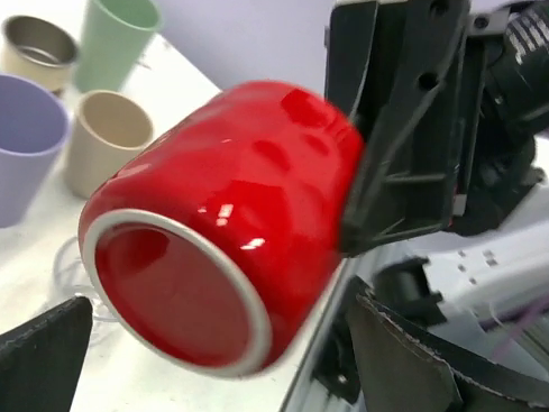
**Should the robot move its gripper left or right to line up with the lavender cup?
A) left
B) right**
A

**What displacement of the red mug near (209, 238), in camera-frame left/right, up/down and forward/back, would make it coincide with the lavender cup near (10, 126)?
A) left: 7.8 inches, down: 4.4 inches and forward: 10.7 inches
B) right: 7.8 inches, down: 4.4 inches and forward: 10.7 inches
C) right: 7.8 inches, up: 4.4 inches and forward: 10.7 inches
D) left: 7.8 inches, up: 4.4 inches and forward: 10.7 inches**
D

